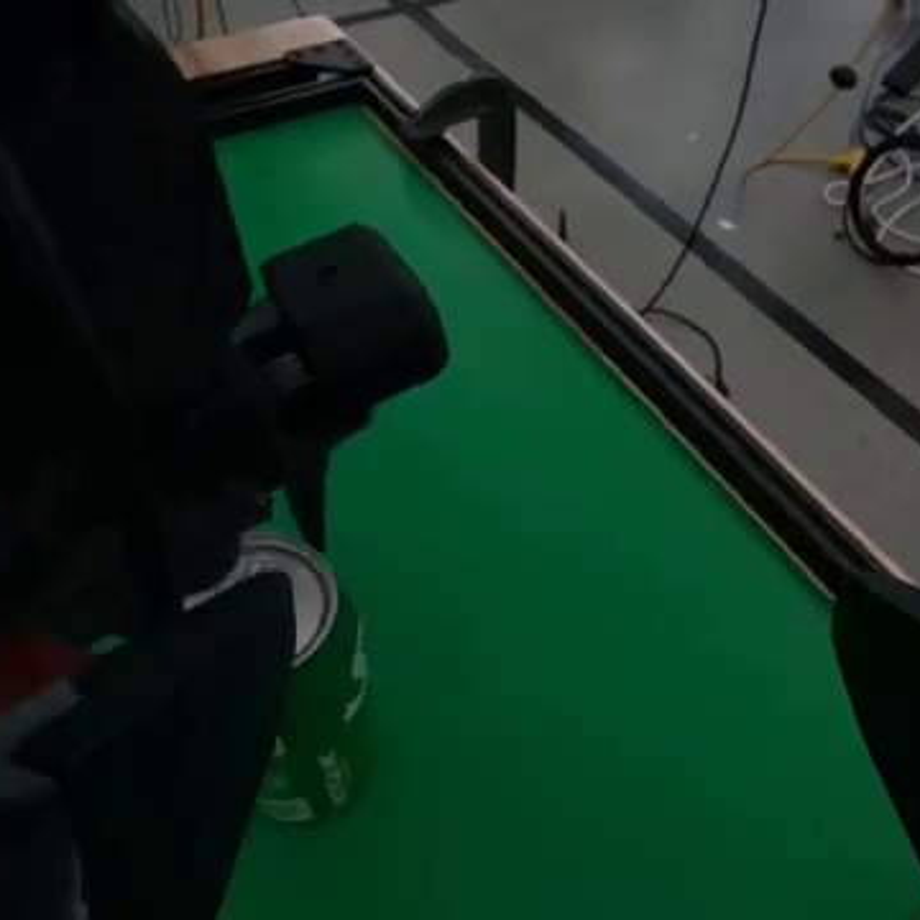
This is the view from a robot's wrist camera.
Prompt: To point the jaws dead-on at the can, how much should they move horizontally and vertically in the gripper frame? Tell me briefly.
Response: Shift it 67 mm to the left and 161 mm down.

